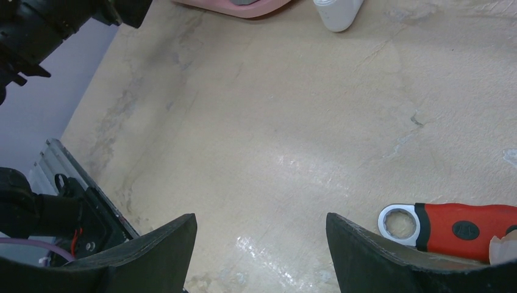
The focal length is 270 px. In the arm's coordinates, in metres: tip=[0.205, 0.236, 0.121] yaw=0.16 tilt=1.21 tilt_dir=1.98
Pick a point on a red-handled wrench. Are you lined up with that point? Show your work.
Red-handled wrench: pixel (456, 228)
Spot straight below the gripper: (327, 231)
Error right in the picture ~ 0.094 m
Error up in the picture ~ -0.006 m
Picture right, in the arm's axes = (cos(yaw), sin(yaw)) = (cos(0.16), sin(0.16)) = (0.987, 0.159)
Picture up, in the arm's axes = (-sin(yaw), cos(yaw)) = (-0.159, 0.987)
Move = error right * picture right + error up * picture up = 0.094 * (0.987, 0.159) + (-0.006) * (-0.159, 0.987) = (0.094, 0.009) m
Goal = tip + move = (0.205, 0.236) + (0.094, 0.009) = (0.299, 0.245) m
Length of the move = sqrt(0.094**2 + 0.009**2) = 0.094 m
Lined up (within 0.02 m)? 0.094 >= 0.02, so no
